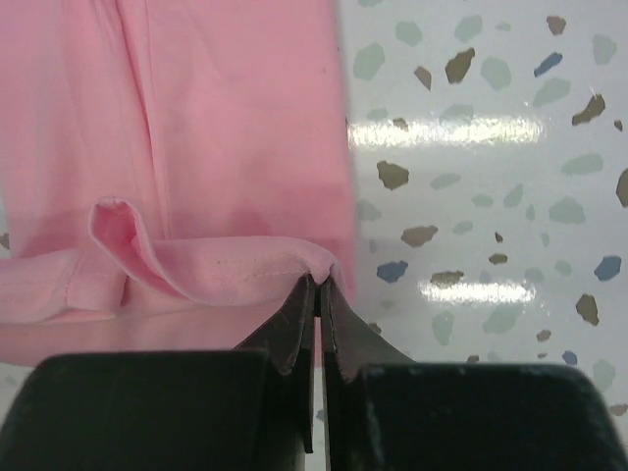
In the depth comparison of the spot at pixel (195, 241) and the spot at pixel (316, 30), the closer one is the spot at pixel (195, 241).
Relative to the camera, the spot at pixel (533, 150) sits at a depth of 212 millimetres.
Judging by eye, the spot at pixel (570, 162) is 210 millimetres from the camera.
In this image, the depth of the spot at pixel (15, 133) is roughly 232 millimetres.
